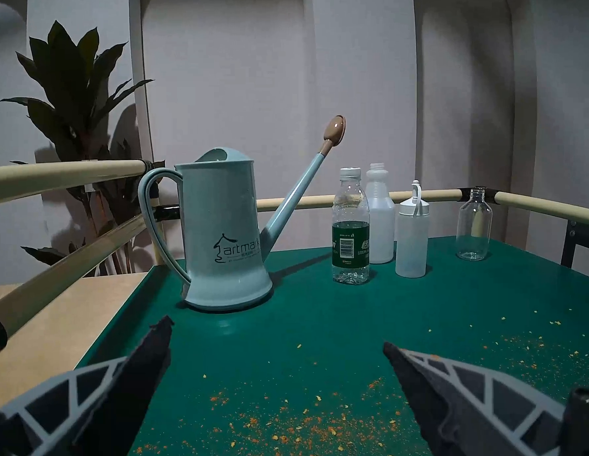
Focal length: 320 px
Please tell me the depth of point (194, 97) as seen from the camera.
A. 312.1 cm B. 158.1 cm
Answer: B.
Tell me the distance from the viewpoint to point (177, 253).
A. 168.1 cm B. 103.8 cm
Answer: A.
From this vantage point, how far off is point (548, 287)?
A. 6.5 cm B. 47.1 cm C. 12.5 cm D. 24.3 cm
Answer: B.
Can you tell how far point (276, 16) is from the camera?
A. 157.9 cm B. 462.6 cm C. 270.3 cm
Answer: A.
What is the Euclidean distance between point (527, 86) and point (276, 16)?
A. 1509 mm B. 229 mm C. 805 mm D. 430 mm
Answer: A.
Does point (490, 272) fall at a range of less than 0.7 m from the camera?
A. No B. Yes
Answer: B.
